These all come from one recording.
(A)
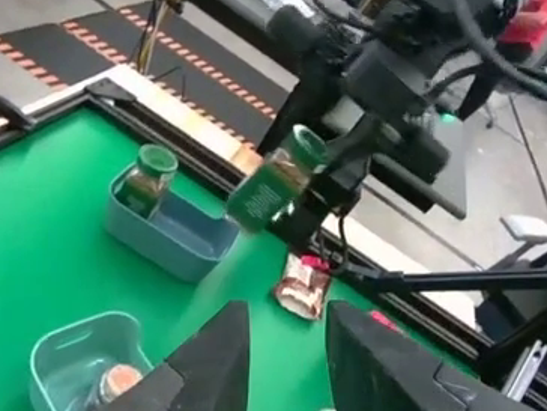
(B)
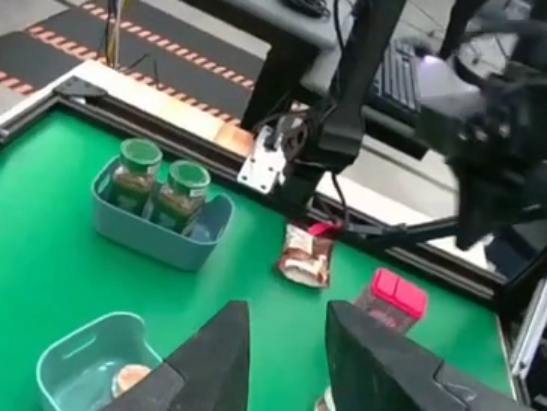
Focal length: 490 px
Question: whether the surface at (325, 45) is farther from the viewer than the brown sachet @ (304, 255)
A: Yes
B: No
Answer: A

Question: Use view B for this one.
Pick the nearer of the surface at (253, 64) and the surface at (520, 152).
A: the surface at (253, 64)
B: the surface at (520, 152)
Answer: B

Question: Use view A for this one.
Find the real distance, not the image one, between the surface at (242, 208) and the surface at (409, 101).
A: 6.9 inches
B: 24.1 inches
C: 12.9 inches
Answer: A

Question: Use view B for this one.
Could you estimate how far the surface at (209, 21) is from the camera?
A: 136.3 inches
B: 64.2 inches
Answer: A

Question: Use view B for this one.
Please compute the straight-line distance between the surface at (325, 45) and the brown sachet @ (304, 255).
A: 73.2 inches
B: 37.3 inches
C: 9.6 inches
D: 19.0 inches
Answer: D

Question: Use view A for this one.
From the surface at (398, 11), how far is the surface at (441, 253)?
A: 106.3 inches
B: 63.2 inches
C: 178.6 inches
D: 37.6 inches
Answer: A

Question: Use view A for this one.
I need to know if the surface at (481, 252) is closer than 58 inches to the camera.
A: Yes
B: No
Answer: B

